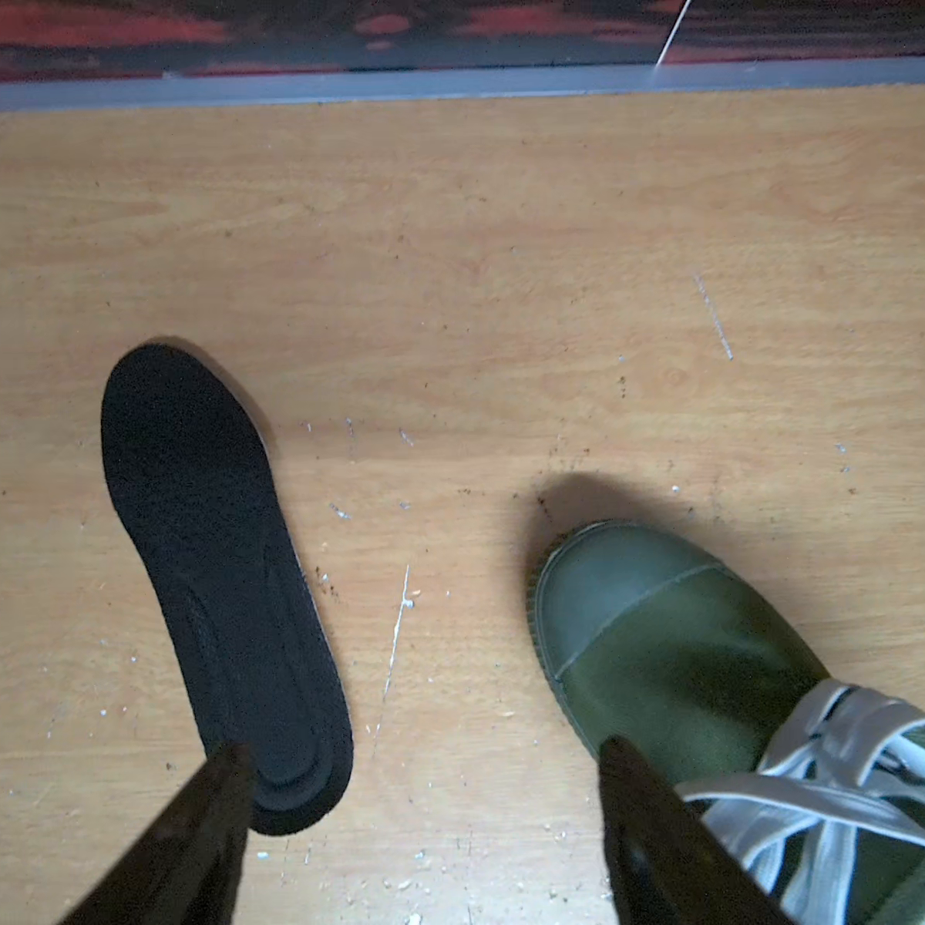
Question: wrist cam: the green shoe @ <866, 820> above or below the jaws' center line, how far
Options: up: 68 millimetres | down: 68 millimetres
Answer: down: 68 millimetres

Question: Looking at the image, is the green shoe @ <866, 820> situated on the gripper's left or right?
Options: right | left
Answer: right

Question: Euclidean distance, fingertips → the black insole @ <187, 470>?
Options: 211 millimetres | 120 millimetres
Answer: 211 millimetres

Question: Estimate how far from the lens the green shoe @ <866, 820> is.
Options: 152 millimetres | 235 millimetres | 364 millimetres
Answer: 152 millimetres

